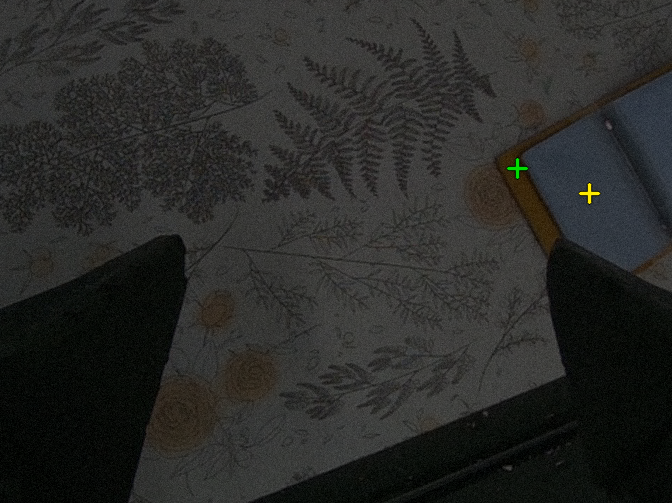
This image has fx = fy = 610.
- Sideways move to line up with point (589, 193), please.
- Right 0.134 m
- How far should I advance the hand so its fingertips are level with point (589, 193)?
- 0.145 m
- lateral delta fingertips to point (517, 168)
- Right 0.091 m
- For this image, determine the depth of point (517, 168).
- 0.366 m
